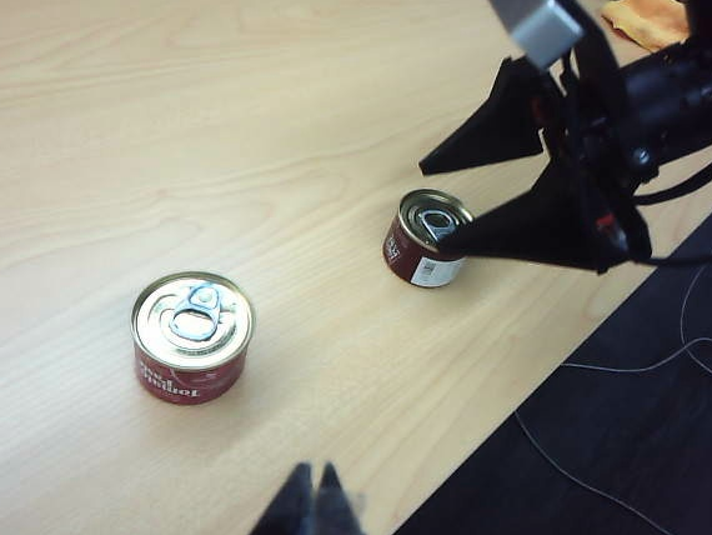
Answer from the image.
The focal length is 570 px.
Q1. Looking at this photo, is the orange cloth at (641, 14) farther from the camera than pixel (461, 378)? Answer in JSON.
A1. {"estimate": true}

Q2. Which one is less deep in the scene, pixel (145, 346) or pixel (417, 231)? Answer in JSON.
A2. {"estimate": "pixel (145, 346)"}

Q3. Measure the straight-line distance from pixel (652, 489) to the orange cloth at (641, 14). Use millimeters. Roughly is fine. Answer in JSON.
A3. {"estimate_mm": 934}

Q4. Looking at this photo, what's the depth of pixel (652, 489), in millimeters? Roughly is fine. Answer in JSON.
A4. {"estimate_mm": 1171}

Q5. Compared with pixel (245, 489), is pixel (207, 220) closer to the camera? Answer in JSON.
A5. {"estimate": false}

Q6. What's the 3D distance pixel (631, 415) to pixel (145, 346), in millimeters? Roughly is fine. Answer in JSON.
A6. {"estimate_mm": 1292}

